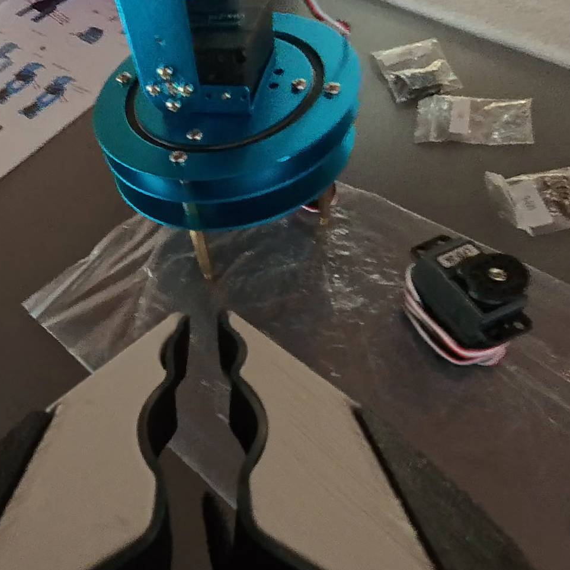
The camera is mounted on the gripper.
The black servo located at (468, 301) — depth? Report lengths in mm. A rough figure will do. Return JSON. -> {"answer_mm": 190}
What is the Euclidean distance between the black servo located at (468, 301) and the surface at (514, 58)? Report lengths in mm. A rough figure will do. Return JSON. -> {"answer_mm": 233}
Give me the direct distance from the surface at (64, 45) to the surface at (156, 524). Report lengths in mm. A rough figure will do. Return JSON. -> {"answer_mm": 463}
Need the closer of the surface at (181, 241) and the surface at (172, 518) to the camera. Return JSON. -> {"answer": "surface at (172, 518)"}
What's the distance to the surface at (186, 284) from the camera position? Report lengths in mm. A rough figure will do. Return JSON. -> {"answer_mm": 257}
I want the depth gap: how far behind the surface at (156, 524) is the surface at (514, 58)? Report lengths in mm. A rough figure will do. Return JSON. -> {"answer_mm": 294}
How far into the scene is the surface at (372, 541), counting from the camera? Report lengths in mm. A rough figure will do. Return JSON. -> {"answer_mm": 67}
